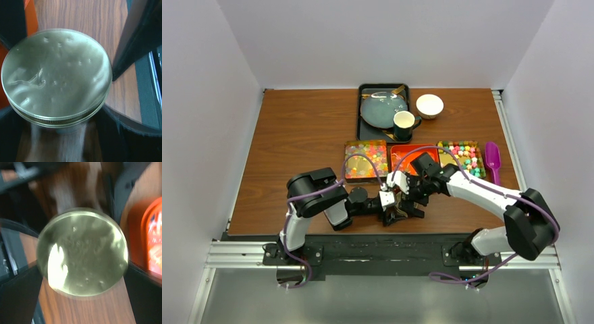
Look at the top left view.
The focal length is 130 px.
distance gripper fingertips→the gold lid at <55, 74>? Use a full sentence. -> Measured from the fingertips, the gold lid at <55, 74> is 6.1 centimeters away.
